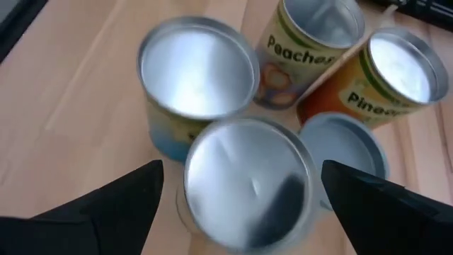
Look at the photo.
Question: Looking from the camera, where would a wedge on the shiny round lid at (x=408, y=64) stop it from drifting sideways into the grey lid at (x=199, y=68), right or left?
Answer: left

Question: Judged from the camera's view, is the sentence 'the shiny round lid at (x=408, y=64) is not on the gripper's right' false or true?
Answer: false

